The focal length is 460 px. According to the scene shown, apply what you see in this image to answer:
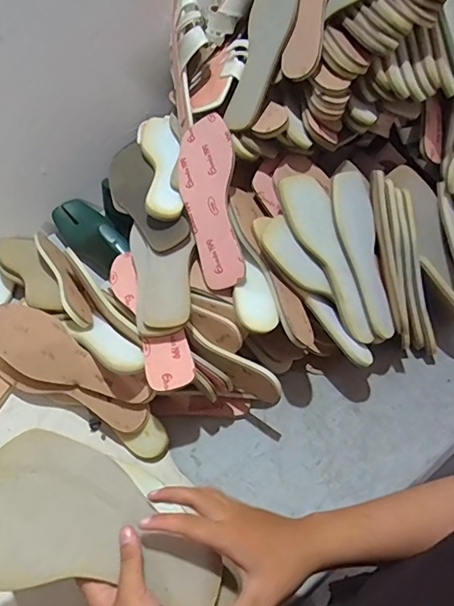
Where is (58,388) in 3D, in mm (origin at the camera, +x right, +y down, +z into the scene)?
(-222, 112, 610)

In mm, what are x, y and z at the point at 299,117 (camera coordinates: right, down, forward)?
(99, -256, 639)

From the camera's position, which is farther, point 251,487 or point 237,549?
point 251,487

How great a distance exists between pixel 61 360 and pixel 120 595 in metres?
0.318

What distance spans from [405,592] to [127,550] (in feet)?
0.721

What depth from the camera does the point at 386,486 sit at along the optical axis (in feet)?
1.895

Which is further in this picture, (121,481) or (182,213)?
(182,213)

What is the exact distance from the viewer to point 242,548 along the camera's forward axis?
38.4 cm

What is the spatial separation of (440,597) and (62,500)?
0.296m

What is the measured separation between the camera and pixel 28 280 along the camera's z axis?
0.701m

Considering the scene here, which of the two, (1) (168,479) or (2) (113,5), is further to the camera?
(2) (113,5)

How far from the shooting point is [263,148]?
625 millimetres

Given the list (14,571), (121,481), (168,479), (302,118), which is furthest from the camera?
(302,118)

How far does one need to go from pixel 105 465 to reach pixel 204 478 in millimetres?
196

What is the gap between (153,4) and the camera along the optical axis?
0.674 metres

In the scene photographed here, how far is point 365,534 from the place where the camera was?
39.2cm

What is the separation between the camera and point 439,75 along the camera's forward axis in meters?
0.630

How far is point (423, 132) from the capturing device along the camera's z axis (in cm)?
69.8

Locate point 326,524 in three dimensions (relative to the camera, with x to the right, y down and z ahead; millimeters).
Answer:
(88, 195, 409)

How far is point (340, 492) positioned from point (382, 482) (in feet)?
0.180

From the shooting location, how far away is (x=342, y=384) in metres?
0.670

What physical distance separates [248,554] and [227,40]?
66.4cm

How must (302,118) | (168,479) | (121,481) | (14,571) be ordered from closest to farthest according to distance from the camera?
(14,571)
(121,481)
(168,479)
(302,118)
